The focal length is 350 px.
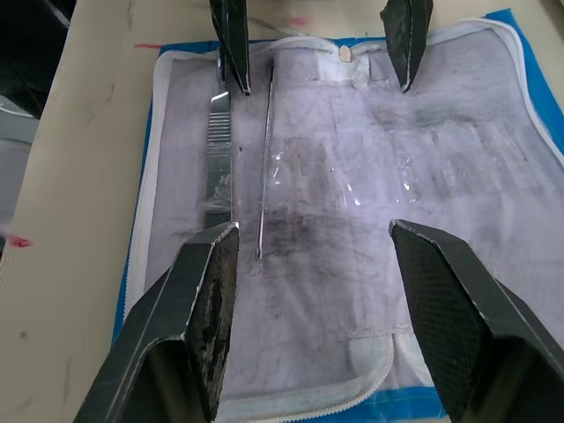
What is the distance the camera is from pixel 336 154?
0.445 feet

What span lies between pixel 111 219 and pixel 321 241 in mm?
78

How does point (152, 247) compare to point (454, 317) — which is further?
point (152, 247)

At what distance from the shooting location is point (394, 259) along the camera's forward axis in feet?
0.385

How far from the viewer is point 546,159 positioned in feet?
0.438

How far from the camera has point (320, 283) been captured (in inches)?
4.48

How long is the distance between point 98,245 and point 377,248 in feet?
0.327

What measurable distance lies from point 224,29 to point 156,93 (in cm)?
3.9

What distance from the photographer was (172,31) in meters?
0.176

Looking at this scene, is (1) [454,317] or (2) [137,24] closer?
(1) [454,317]

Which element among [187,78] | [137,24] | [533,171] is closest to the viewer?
[533,171]

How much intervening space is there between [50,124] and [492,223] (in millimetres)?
183

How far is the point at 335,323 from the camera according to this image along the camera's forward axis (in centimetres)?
10.8

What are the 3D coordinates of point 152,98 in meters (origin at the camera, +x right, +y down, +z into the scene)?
(-0.055, -0.048, 0.150)

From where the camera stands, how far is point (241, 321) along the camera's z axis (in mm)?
109

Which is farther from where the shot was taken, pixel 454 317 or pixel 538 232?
pixel 538 232

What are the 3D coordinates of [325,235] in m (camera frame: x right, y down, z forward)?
(0.016, 0.009, 0.121)

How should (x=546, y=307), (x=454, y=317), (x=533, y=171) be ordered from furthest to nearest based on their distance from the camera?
(x=533, y=171) → (x=546, y=307) → (x=454, y=317)

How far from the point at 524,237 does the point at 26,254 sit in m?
0.178

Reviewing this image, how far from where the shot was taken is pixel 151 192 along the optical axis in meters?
0.128

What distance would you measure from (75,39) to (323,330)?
0.183m

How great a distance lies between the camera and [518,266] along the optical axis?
0.380 feet

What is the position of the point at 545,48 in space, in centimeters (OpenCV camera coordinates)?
(12.8, -7.7, 16.4)
